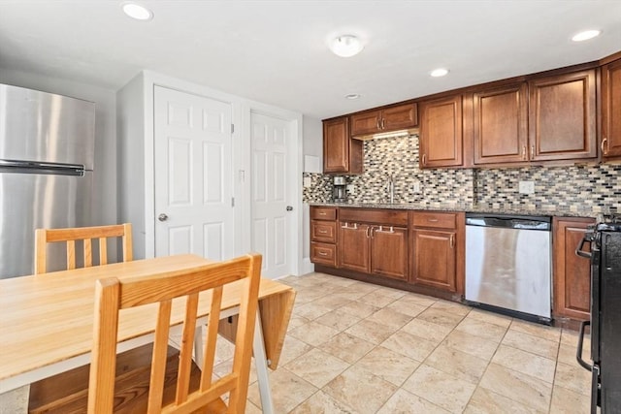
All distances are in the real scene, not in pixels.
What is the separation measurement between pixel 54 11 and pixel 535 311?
3.95 meters

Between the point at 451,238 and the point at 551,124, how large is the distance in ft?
4.23

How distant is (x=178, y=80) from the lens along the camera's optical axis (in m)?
2.77

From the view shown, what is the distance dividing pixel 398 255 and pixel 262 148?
1.99m

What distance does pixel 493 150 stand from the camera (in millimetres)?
2924

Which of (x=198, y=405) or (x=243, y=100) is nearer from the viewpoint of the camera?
(x=198, y=405)

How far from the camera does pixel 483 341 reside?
2.21 meters

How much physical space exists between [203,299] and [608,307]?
5.75 feet

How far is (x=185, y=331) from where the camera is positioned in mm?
738

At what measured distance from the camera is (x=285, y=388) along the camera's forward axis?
1697 mm

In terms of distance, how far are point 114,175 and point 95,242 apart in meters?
0.73

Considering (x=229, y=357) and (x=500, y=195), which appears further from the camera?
(x=500, y=195)

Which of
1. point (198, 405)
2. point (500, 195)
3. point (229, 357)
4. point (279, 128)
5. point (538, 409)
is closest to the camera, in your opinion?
point (198, 405)

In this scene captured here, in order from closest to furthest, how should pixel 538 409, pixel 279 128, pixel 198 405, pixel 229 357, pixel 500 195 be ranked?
pixel 198 405
pixel 538 409
pixel 229 357
pixel 500 195
pixel 279 128

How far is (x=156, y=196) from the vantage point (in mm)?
2678

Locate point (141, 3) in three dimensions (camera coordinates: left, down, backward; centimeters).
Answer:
(94, -113, -168)

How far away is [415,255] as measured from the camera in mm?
3186

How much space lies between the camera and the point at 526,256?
252 cm

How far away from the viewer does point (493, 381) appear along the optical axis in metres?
1.74

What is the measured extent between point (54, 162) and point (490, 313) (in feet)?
12.5

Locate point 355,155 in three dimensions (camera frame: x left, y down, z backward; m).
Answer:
(-0.63, -0.71, -4.20)

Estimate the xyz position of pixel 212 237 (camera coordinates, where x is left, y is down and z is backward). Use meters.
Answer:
(1.00, 0.31, -3.12)

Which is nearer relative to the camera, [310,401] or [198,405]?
[198,405]
